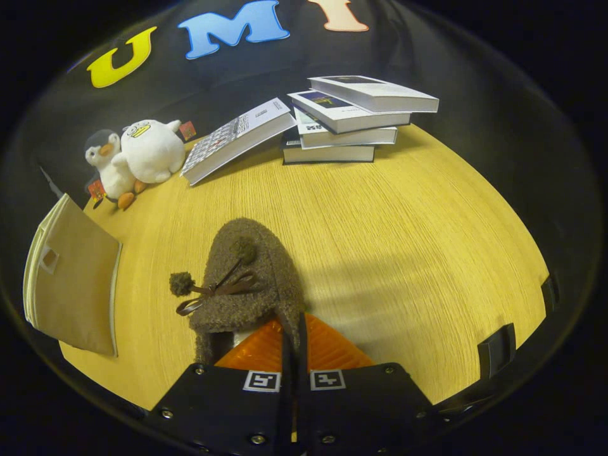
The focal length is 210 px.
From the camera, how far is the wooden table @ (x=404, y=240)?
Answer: around 0.242 m
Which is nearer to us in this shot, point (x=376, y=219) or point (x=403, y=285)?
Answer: point (x=403, y=285)
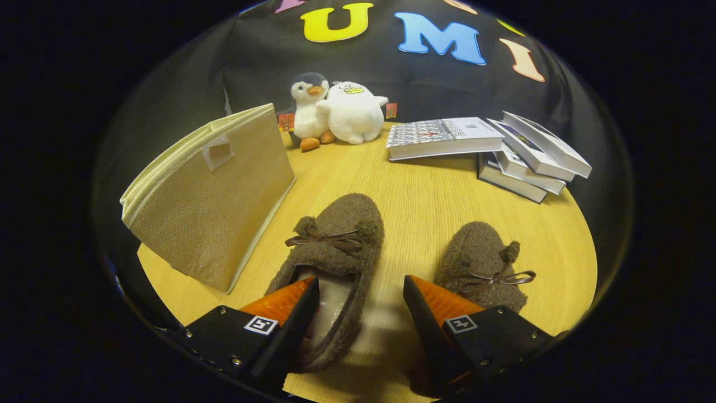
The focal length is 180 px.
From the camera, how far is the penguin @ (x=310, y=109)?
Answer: around 0.362 m
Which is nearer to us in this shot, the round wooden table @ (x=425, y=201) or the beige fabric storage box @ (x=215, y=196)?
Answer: the beige fabric storage box
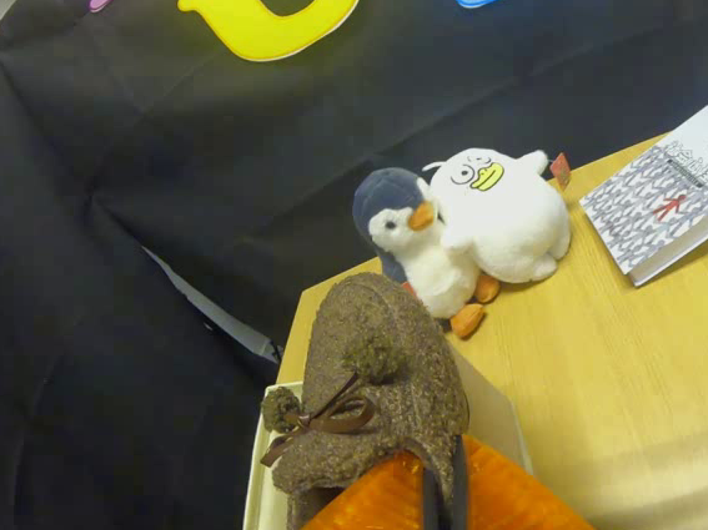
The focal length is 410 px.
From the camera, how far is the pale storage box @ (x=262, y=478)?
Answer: around 0.297 m
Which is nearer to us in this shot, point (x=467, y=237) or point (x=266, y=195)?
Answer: point (x=467, y=237)
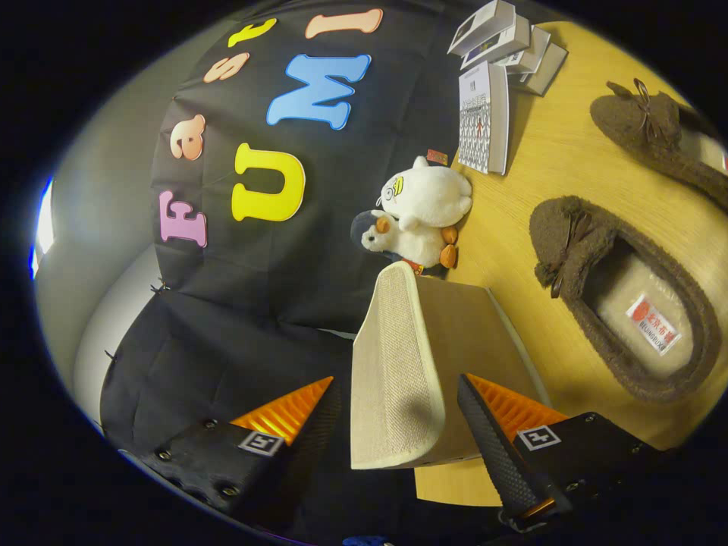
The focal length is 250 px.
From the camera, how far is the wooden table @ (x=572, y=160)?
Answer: around 0.191 m
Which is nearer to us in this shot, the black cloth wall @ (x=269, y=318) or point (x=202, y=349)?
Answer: point (x=202, y=349)
